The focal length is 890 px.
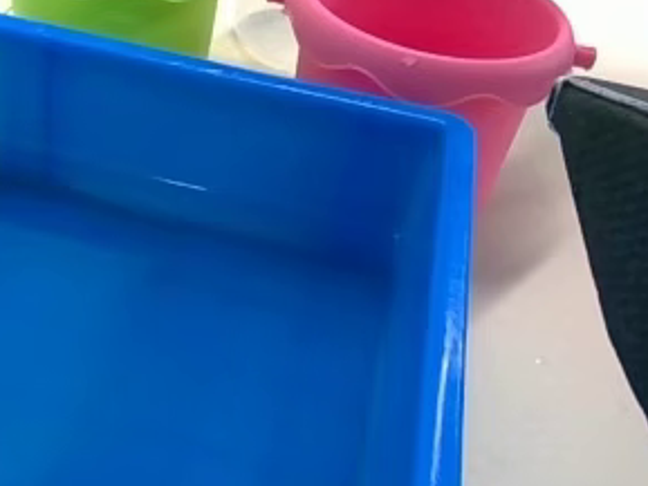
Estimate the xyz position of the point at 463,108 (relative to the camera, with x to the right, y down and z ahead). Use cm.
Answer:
(4.8, -4.8, 31.7)

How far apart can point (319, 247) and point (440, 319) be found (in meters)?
0.109

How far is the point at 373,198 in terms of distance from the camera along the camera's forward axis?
12.42 inches

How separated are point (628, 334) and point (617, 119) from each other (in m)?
0.021

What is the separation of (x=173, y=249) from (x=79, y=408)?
0.084 metres

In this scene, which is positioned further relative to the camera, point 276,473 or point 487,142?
point 487,142

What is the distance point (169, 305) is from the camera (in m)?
0.301

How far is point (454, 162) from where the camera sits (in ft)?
0.924

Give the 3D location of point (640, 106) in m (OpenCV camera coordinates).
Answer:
(0.029, -0.013, 0.085)

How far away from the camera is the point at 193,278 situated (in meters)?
0.314

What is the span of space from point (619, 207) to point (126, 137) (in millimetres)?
253

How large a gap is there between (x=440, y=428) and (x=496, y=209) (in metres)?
0.209

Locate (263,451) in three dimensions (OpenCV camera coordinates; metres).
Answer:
(-0.019, 0.059, 0.258)

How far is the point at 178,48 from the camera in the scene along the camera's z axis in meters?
0.364

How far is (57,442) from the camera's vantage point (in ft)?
0.805

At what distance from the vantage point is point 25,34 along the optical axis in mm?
298

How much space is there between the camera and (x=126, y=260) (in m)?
0.316

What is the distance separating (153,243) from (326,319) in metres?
0.071

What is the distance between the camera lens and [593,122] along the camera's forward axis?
94mm
